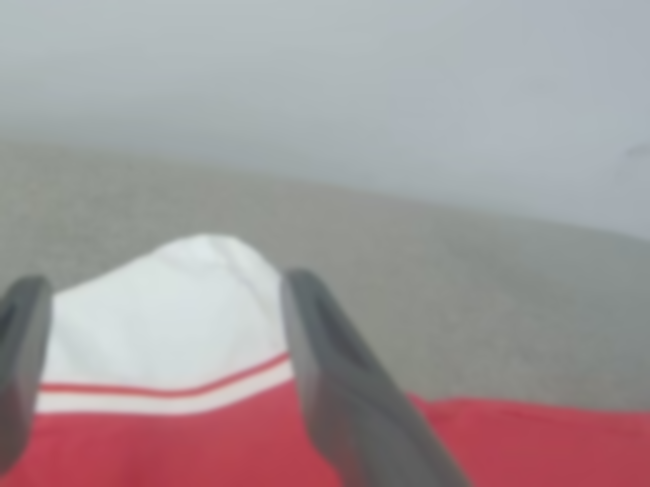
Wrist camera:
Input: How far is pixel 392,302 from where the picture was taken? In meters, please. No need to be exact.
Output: 0.39 m
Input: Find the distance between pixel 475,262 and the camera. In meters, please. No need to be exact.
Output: 0.48 m
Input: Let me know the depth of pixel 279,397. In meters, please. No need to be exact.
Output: 0.29 m
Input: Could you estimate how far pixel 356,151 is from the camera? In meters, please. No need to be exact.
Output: 0.69 m
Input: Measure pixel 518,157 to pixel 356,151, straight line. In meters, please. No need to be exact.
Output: 0.22 m
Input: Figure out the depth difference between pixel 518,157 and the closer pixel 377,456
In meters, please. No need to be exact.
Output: 0.71 m
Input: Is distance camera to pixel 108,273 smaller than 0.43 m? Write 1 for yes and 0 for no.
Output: 1
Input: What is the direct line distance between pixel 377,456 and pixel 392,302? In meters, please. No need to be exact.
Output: 0.33 m
